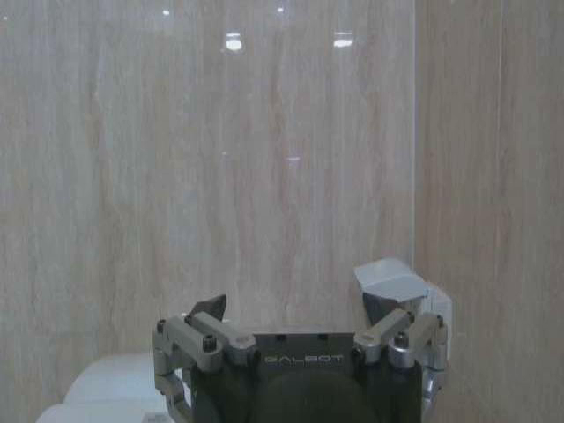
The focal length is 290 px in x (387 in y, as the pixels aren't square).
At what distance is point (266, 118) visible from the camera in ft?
1.929

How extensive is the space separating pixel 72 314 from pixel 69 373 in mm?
98

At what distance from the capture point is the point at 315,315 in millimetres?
607

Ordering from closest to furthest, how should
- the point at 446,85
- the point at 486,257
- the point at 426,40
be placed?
the point at 486,257, the point at 446,85, the point at 426,40

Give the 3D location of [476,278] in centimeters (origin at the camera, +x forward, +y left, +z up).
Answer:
(41.4, -27.5, -6.7)

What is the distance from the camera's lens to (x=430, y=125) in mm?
531

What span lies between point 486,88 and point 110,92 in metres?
0.672

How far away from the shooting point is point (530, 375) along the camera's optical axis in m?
0.327

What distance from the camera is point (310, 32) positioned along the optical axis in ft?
1.898

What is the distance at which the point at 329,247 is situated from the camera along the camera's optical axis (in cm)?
60.0

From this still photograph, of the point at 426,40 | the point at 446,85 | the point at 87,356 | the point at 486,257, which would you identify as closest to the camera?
the point at 486,257

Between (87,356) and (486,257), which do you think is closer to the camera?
(486,257)

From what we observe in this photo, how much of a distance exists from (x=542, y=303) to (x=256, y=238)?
1.469ft

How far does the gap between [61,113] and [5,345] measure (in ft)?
1.305

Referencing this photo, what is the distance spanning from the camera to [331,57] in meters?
0.580

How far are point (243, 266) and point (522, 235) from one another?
0.458m

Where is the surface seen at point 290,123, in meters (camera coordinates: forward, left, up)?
(0.588, -0.009, 0.142)

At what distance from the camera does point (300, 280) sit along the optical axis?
0.604m

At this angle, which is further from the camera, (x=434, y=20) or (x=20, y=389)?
(x=20, y=389)

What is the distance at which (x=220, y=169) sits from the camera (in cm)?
59.5

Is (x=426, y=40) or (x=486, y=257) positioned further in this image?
(x=426, y=40)

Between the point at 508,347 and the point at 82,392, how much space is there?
24.38 inches

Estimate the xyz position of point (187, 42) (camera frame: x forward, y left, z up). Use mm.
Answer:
(584, 202, 266)
